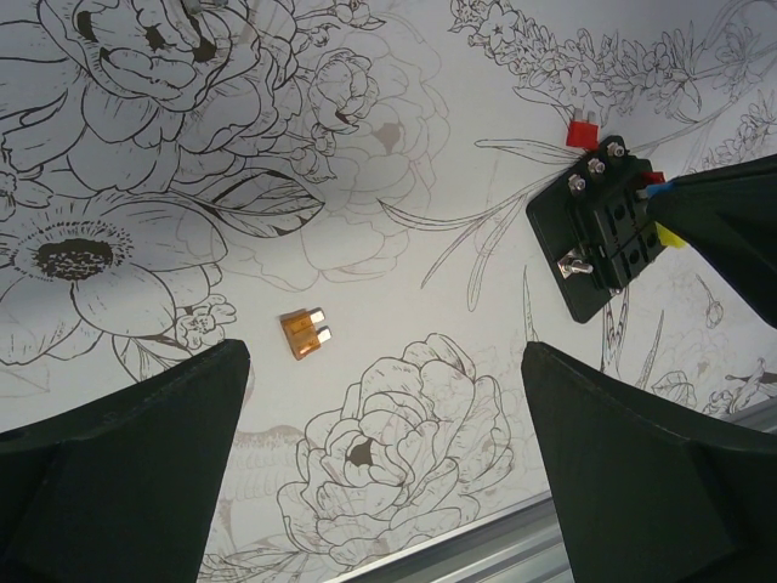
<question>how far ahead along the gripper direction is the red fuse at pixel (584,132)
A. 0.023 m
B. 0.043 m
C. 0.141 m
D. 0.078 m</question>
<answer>C</answer>
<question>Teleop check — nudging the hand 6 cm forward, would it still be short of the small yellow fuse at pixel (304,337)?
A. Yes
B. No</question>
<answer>B</answer>
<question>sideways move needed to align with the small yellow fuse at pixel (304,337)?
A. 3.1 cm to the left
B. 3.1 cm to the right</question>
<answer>A</answer>
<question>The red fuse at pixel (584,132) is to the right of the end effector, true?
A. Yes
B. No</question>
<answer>A</answer>
